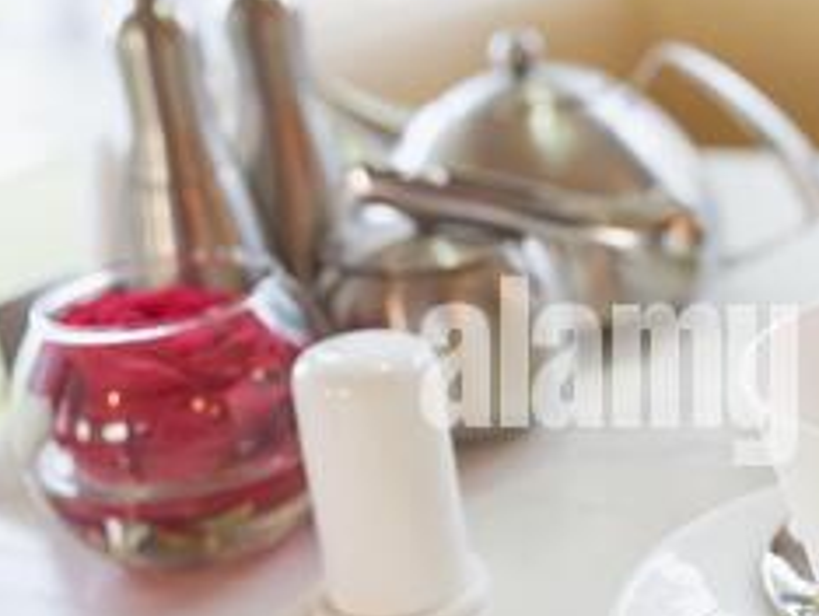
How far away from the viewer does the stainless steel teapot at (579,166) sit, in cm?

79.3

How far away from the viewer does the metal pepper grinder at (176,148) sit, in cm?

72.3

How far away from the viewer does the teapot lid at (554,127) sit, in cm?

80.0

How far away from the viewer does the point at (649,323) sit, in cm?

79.6

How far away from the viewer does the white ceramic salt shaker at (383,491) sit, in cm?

62.0

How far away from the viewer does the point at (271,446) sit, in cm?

66.1

